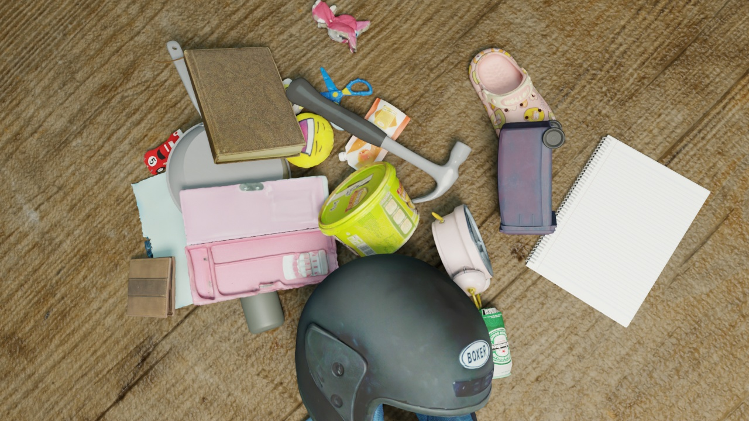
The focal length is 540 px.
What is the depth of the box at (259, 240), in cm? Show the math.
Edges: (186, 259), (334, 239)
Physical span ≈ 23.2 cm
Apparent span = √((334 − 186)² + (259 − 239)²) = 149 px
Depth = focal length × physical span ÷ apparent span = 540 × 23.2 ÷ 149 = 84.1 cm
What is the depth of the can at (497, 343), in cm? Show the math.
Edges: (491, 307), (503, 377)
Physical span ≈ 10.8 cm
Apparent span = √((503 − 491)² + (377 − 307)²) = 71 px
Depth = focal length × physical span ÷ apparent span = 540 × 10.8 ÷ 71 = 82.1 cm
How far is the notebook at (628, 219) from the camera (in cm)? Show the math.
Edges: (657, 161), (575, 296)
Physical span ≈ 24.5 cm
Apparent span = √((657 − 575)² + (296 − 161)²) = 158 px
Depth = focal length × physical span ÷ apparent span = 540 × 24.5 ÷ 158 = 83.7 cm
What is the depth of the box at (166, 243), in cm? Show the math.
Edges: (151, 177), (179, 308)
Physical span ≈ 22.8 cm
Apparent span = √((179 − 151)² + (308 − 177)²) = 134 px
Depth = focal length × physical span ÷ apparent span = 540 × 22.8 ÷ 134 = 91.9 cm
